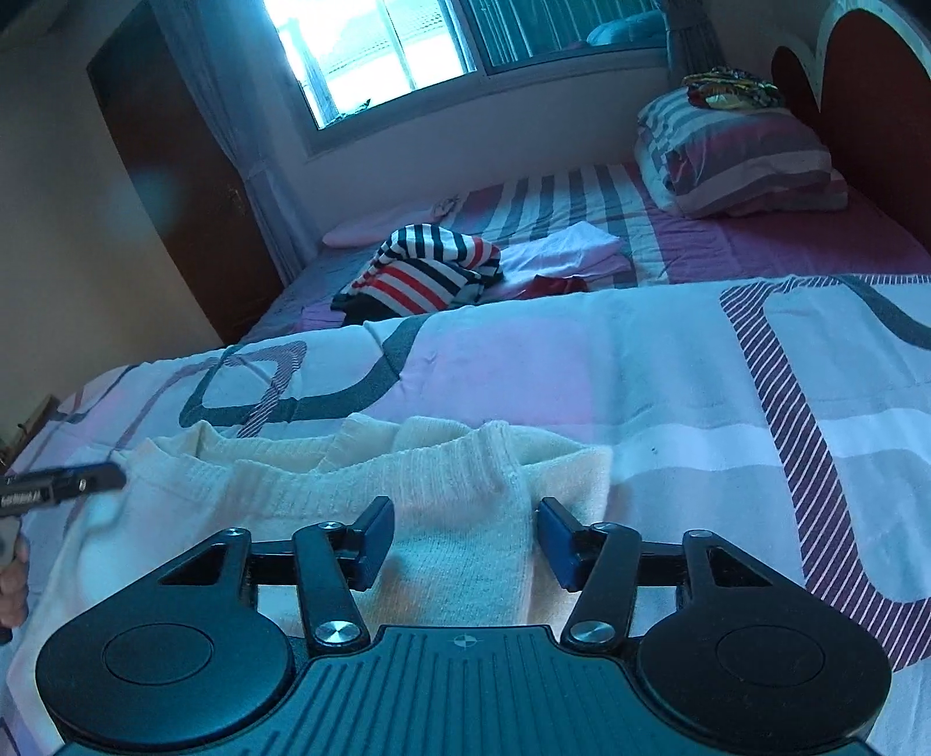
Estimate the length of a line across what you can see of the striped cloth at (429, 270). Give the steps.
Physical size ≈ 26.7 cm
Edge pixels: (362, 270), (498, 270)
Apparent size = 498 - 362 = 136 px
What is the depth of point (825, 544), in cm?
10.9
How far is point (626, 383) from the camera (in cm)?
20.1
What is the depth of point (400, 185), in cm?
166.5
